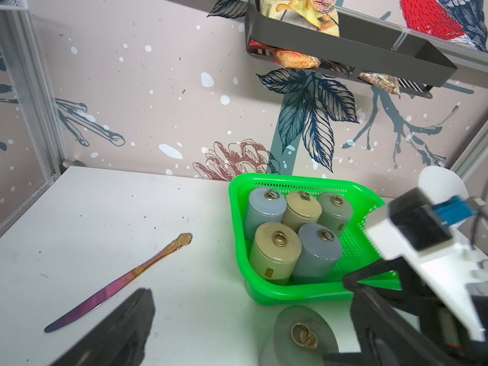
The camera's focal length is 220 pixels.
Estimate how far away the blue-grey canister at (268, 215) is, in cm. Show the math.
True size ≈ 7.1 cm
Opposite edges: (246, 211), (282, 218)
Apparent size = √((282 − 246)² + (218 − 211)²) = 37 px
Distance from the camera = focal length × true size / apparent size = 220 × 7.1 / 37 = 42.2 cm
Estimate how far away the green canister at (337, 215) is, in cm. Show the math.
True size ≈ 6.4 cm
Opposite edges: (321, 206), (348, 221)
Apparent size = √((348 − 321)² + (221 − 206)²) = 31 px
Distance from the camera = focal length × true size / apparent size = 220 × 6.4 / 31 = 45.4 cm
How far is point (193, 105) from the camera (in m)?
0.547
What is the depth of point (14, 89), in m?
0.427
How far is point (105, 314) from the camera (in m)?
0.305
